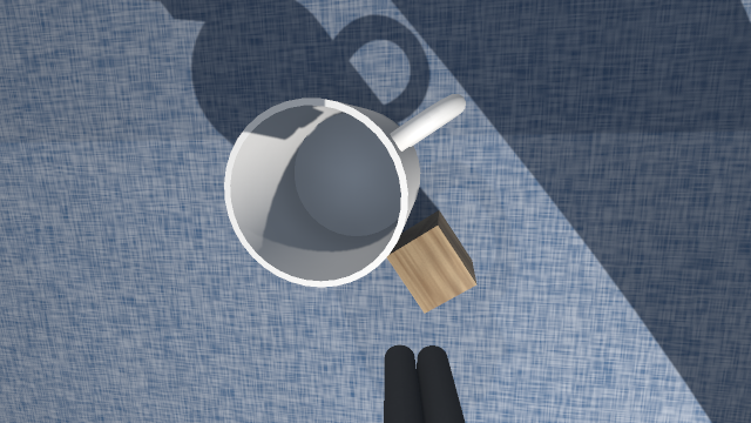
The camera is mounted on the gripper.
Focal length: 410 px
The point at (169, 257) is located 0.238 m from the end effector's fingertips.
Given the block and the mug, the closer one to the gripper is the block.
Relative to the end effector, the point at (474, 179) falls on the right.
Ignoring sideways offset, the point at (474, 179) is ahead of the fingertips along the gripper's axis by 0.136 m.
